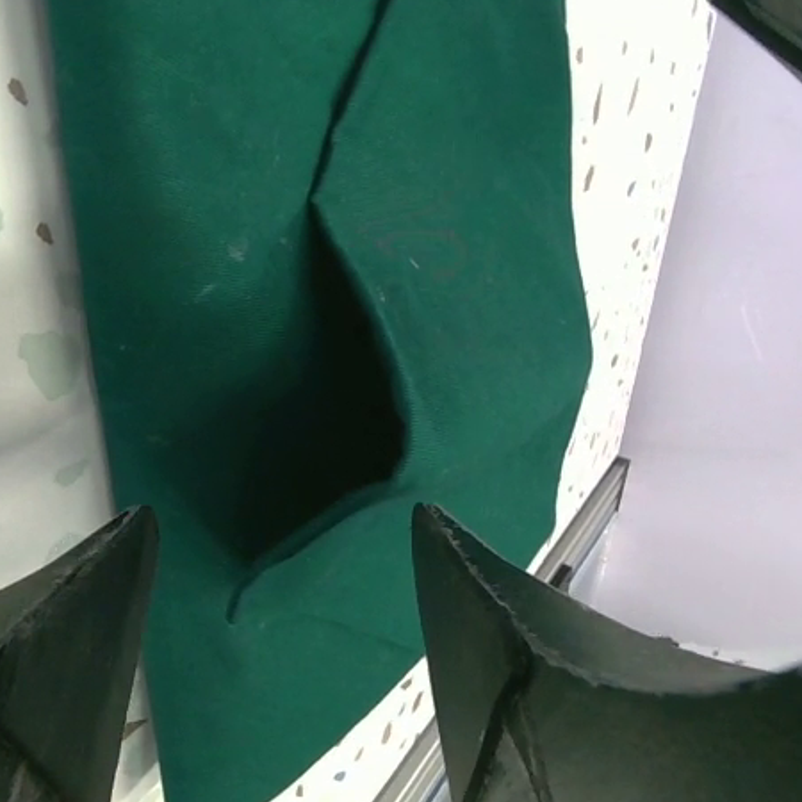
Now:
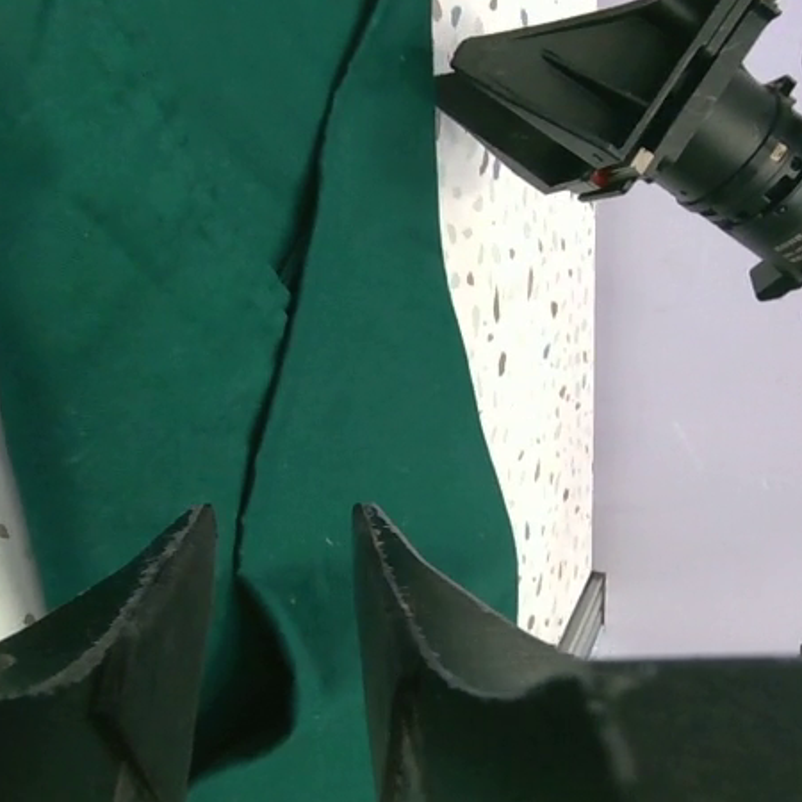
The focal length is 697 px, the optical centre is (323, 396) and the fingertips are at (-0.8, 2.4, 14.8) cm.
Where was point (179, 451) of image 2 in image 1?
[255, 63]
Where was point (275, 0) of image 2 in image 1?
out of view
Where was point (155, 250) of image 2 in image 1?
out of view
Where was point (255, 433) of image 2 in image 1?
[340, 98]
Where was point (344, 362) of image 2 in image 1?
[448, 61]
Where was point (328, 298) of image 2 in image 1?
out of view
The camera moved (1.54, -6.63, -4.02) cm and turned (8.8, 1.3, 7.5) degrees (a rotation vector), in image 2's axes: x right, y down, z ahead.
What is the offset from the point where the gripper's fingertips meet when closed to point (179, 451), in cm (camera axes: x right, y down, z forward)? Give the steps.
In image 1: (255, 63)
Lens distortion: small
Without the rotation = (255, 63) rotated by (-8.8, -1.3, -7.5) degrees = (209, 197)
Shift in y = 197 - 451 = -254 px
Pixels from centre = 197 - 396 = -199 px
Depth = (focal length × move down - pixels from centre × move ahead) / shift = (697 × (-6.63) - (-199) × (-4.02)) / (-254) = (-4621.11 - 799.98) / (-254) = -5421.09 / (-254) = 21.3 cm
Right of the camera = (x - centre x) × depth / focal length = (179 - 323) × 21.3 / 697 = -4.4 cm
Down from the camera = (y - centre y) × depth / focal length = (451 - 396) × 21.3 / 697 = 1.7 cm
Offset = (right, down, depth) - fingertips = (-4.4, 1.7, 21.3) - (-0.8, 2.4, 14.8) = (-3.6, -0.7, 6.5) cm
Would closing now pinch that exact spot? no
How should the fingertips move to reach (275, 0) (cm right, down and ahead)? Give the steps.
In image 1: out of view, so can't triangulate
Estimated depth ≈ 24.9 cm
Right of the camera ≈ -1.7 cm
Down from the camera ≈ -14.3 cm
Offset = (right, down, depth) - fingertips = (-1.7, -14.3, 24.9) - (-0.8, 2.4, 14.8) = (-0.9, -16.7, 10.1) cm
Would closing now pinch that exact spot? no
